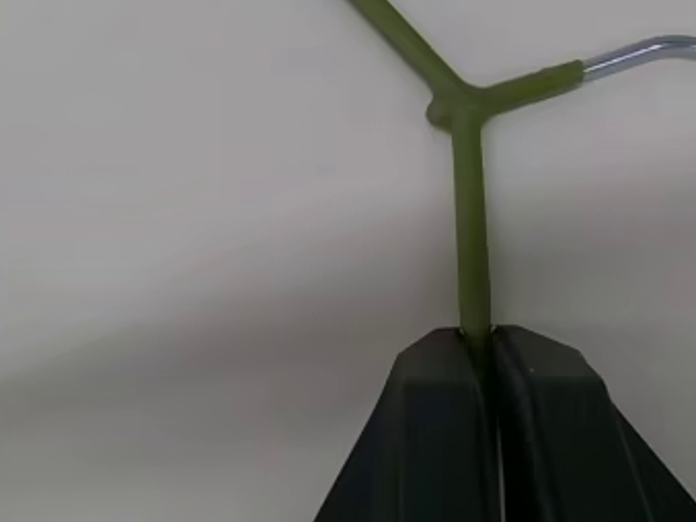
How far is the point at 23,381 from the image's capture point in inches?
4.03

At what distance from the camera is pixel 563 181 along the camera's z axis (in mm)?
103

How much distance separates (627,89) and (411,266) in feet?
0.128

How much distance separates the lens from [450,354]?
8.2 centimetres

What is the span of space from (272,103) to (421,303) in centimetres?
3.2

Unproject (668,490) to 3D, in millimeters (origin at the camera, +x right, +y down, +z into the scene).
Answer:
(27, 19, 66)

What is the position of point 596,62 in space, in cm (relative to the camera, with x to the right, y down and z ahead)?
(3.3, -2.6, 10.6)

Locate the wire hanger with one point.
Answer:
(471, 227)

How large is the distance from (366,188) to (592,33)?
0.039 m

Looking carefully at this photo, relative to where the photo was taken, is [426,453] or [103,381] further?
[103,381]

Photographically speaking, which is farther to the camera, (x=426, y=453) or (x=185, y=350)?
(x=185, y=350)

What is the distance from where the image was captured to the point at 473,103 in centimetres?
10.4

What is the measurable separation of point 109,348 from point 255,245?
0.024 metres

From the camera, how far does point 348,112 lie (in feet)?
0.338

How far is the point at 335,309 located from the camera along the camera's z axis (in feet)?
0.323

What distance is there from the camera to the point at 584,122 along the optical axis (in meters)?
0.106

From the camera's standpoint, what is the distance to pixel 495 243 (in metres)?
0.099
